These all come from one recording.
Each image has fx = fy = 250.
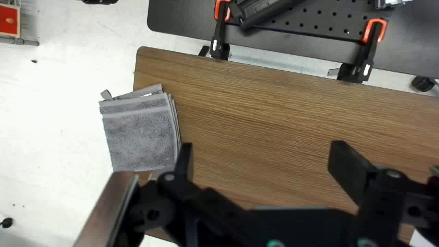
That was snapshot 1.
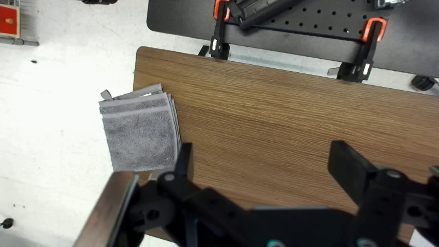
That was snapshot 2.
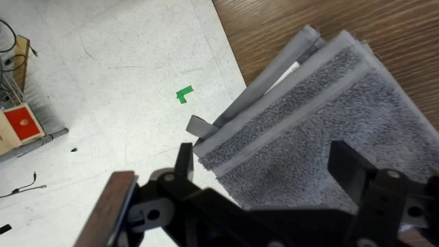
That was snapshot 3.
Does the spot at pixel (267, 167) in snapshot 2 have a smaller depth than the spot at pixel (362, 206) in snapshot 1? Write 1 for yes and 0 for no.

0

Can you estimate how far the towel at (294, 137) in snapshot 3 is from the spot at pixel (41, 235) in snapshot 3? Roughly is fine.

~1757 millimeters

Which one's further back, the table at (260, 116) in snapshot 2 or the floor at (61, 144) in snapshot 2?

the floor

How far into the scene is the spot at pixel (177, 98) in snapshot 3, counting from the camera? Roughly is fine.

~1017 millimeters

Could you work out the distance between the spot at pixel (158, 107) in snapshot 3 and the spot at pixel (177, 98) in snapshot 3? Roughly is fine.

~95 millimeters

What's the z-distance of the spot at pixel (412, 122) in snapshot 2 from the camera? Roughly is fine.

~460 millimeters

